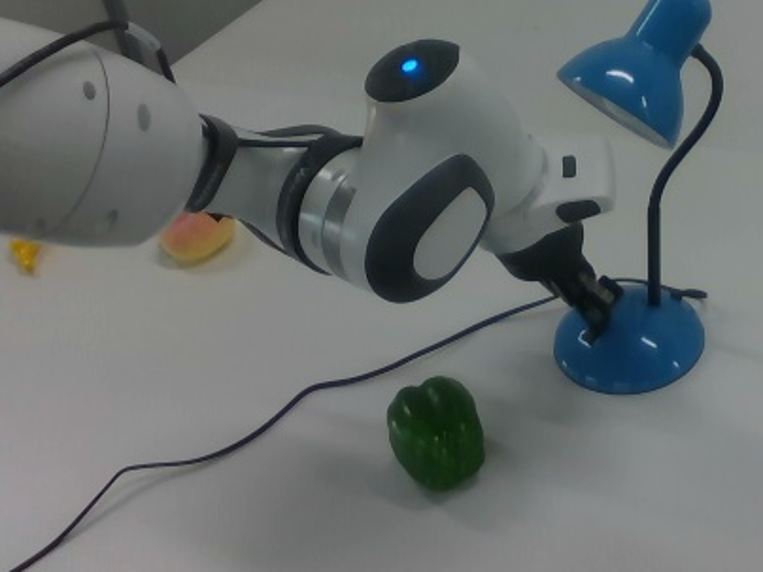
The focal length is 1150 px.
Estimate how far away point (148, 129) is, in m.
0.592
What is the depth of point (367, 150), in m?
0.775
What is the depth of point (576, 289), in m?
0.946
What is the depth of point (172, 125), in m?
0.606
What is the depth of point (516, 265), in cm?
91.2
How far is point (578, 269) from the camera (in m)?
0.930
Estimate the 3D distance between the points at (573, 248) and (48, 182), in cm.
44.9
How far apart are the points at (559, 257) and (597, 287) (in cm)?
4.9
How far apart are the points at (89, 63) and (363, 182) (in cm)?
22.7
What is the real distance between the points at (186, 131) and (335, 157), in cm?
20.0
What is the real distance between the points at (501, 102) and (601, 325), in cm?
29.2
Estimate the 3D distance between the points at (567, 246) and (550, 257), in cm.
1.7
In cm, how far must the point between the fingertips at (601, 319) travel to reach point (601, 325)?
2.0
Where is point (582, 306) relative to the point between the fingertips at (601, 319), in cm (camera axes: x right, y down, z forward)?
-1.9, -1.8, -5.2
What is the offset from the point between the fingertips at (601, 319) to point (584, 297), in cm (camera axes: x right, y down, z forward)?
-1.7, -2.6, -5.6
